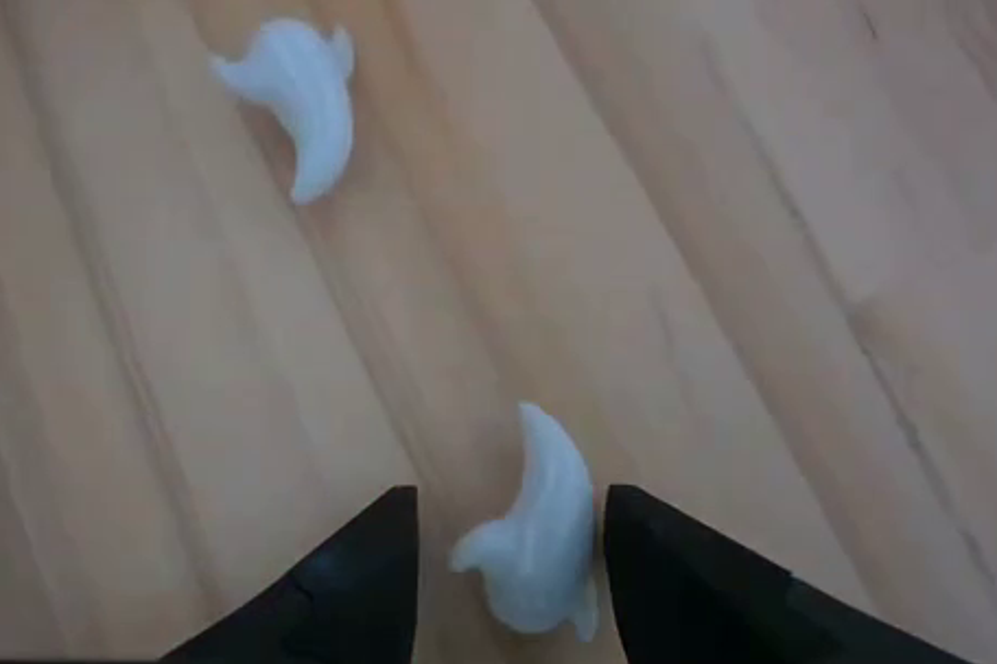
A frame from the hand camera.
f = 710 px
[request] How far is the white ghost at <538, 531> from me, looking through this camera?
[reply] 0.102 m.
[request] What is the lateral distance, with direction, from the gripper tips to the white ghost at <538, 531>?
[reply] 0.003 m right.
